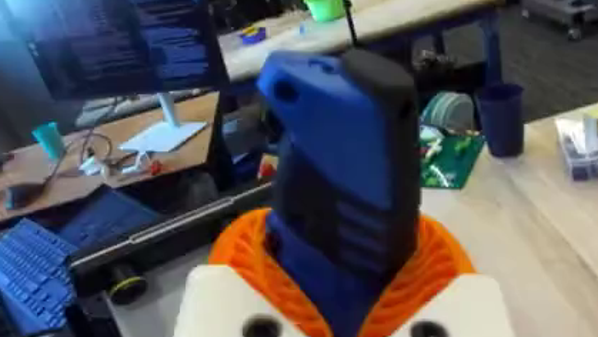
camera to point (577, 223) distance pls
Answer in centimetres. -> I'd say 64cm.
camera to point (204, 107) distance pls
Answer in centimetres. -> I'd say 182cm.
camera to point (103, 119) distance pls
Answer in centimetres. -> I'd say 199cm.
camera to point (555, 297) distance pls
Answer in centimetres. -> I'd say 54cm.
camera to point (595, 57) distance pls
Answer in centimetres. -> I'd say 290cm.
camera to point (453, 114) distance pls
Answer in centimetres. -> I'd say 113cm.
